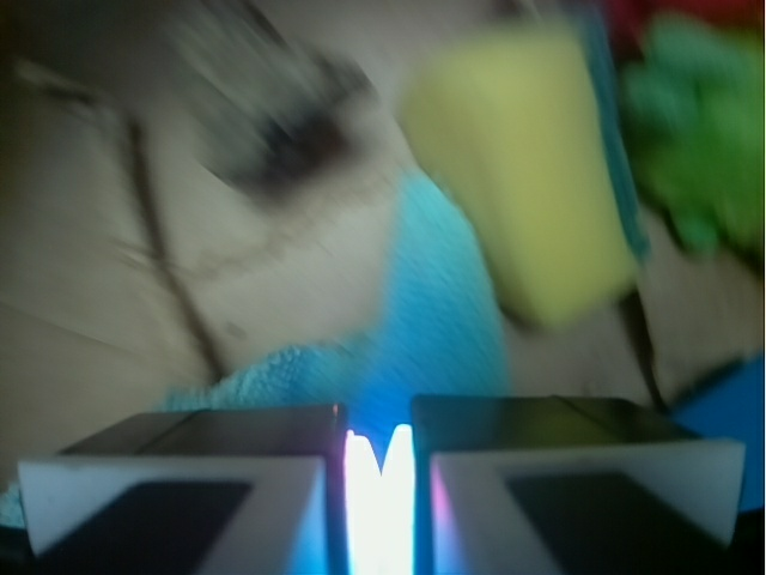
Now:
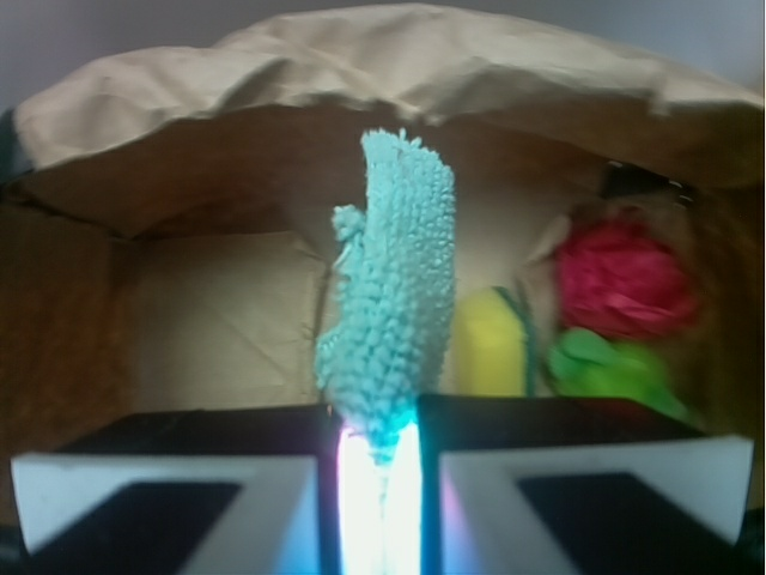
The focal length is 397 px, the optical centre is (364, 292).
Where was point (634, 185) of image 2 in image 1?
out of view
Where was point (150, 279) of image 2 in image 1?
out of view
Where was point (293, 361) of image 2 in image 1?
[139, 323]
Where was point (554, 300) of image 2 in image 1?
[575, 15]
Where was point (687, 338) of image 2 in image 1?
out of view
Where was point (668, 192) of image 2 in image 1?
out of view
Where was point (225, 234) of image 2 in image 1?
out of view
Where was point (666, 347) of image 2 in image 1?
out of view
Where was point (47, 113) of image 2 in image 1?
out of view
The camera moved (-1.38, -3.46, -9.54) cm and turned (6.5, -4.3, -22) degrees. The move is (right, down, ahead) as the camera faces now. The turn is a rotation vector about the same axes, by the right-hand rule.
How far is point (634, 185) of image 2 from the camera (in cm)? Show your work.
Match in image 1: out of view, so can't triangulate
Depth by eye ≈ 18.1 cm
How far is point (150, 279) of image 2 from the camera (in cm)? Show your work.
Match in image 1: out of view, so can't triangulate
Depth by eye ≈ 20.2 cm
